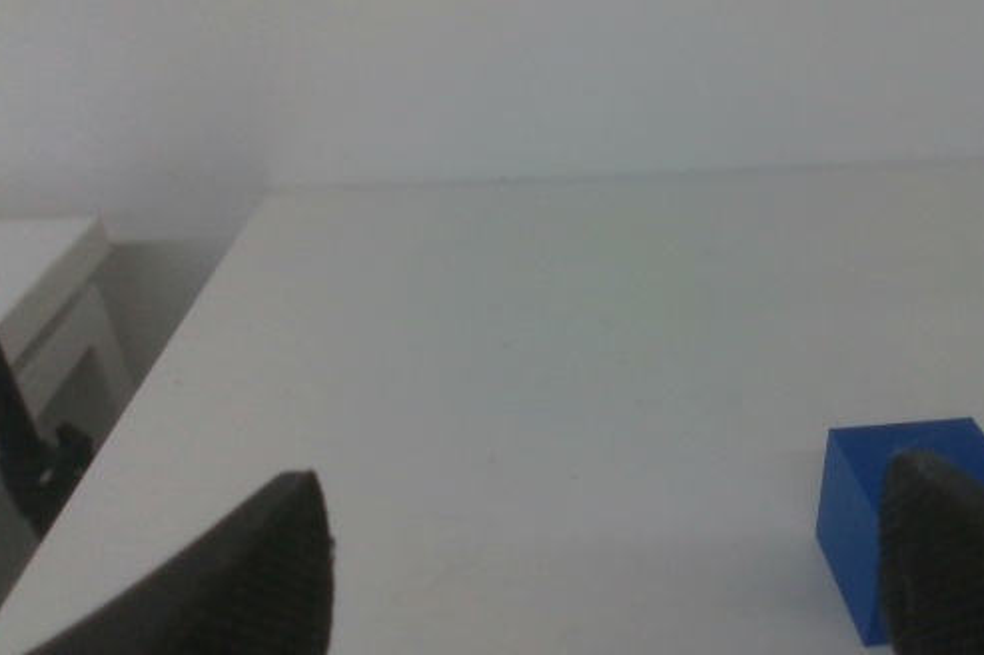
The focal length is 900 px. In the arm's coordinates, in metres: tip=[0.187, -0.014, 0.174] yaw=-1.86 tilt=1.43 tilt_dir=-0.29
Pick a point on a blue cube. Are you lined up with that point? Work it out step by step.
Blue cube: at (857, 522)
Going straight down, the gripper lands: below the image
Error right in the image ≈ 0.084 m
Error up in the image ≈ 0.132 m
Image right, in the arm's axes = (cos(yaw), sin(yaw)) = (cos(-1.86), sin(-1.86)) = (-0.285, -0.958)
Image up, in the arm's axes = (-sin(yaw), cos(yaw)) = (0.958, -0.285)
Move = error right · image right + error up · image up = 0.084 · (-0.285, -0.958) + 0.132 · (0.958, -0.285) = (0.103, -0.118) m
New position = tip + move = (0.187, -0.014) + (0.103, -0.118) = (0.290, -0.132) m
Length of the move = √(0.103² + (-0.118)²) = 0.157 m
Lined up (within 0.02 m)? 0.157 ≥ 0.02, so no
